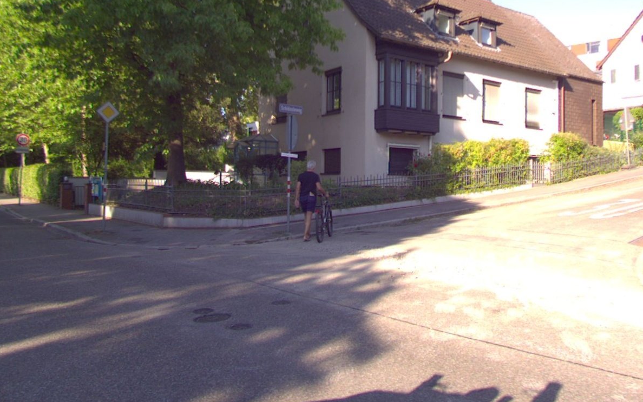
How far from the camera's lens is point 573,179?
75.1 ft

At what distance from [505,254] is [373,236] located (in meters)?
3.48

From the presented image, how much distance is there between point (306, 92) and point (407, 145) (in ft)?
17.8

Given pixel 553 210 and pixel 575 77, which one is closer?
pixel 553 210

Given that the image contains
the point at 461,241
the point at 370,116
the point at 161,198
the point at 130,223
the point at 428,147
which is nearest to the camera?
the point at 461,241

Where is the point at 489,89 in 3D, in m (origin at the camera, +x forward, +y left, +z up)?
(24.18, -7.75, 4.97)

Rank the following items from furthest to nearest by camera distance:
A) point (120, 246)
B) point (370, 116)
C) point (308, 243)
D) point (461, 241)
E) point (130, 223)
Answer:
point (370, 116)
point (130, 223)
point (120, 246)
point (308, 243)
point (461, 241)

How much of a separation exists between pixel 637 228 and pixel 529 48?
18477 millimetres

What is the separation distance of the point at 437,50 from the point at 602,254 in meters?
14.0

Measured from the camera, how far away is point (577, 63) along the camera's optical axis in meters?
29.4

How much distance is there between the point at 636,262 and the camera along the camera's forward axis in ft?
27.3

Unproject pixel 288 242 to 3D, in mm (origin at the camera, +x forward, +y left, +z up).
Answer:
(12069, 712, -881)

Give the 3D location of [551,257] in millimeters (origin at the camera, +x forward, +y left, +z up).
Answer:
(8689, -3760, -902)

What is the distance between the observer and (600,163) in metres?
24.4

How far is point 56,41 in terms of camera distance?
55.2ft

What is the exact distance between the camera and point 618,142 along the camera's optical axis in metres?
30.0

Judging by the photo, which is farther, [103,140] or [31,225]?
[103,140]

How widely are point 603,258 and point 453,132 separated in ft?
48.1

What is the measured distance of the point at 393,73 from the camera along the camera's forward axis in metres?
20.5

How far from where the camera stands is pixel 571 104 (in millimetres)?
27383

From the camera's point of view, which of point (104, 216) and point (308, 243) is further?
point (104, 216)

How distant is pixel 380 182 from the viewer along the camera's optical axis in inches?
813

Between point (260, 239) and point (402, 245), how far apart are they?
13.3 ft
